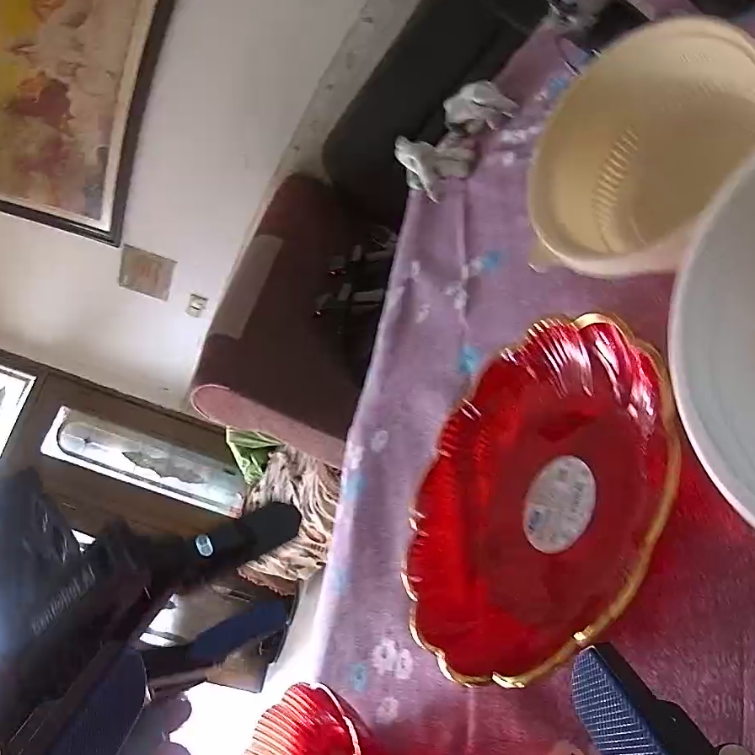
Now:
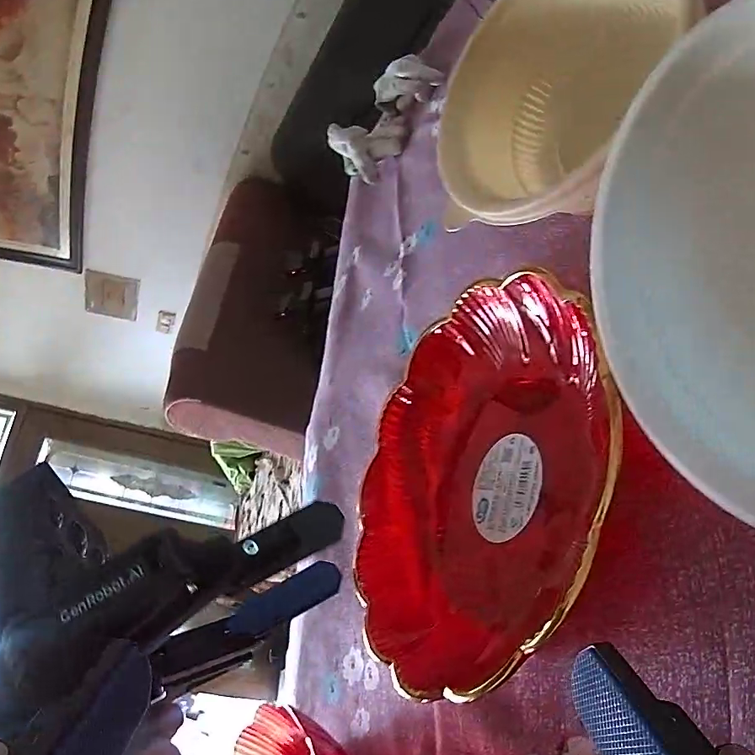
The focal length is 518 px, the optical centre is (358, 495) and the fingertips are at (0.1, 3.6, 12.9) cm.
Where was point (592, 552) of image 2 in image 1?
[644, 565]
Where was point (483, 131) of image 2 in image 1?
[569, 179]
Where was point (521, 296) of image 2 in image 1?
[594, 339]
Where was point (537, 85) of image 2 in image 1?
[621, 143]
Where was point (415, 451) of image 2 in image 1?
[472, 463]
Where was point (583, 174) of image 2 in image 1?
[668, 243]
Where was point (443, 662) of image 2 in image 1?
[488, 653]
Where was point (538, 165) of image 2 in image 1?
[615, 218]
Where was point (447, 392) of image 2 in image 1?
[507, 412]
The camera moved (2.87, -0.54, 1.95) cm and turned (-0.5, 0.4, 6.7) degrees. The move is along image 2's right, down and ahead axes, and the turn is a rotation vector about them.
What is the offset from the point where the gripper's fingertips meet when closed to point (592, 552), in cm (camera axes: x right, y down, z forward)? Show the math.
Match in image 1: (644, 565)
Lens distortion: too large to triangulate
Estimated depth ≈ 11.9 cm
Right of the camera ≈ 5.8 cm
Down from the camera ≈ 1.4 cm
Offset = (right, down, depth) - fingertips = (5.8, 1.4, 11.9) - (0.1, 3.6, 12.9) = (5.7, -2.2, -1.0) cm
Would the fingertips close on that exact spot? no
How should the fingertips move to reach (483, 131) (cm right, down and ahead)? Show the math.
Match in image 1: (569, 179)
Lens distortion: too large to triangulate
Estimated depth ≈ 18.7 cm
Right of the camera ≈ 5.7 cm
Down from the camera ≈ -16.5 cm
Offset = (right, down, depth) - fingertips = (5.7, -16.5, 18.7) - (0.1, 3.6, 12.9) = (5.6, -20.1, 5.8) cm
Would the fingertips close on that exact spot? no
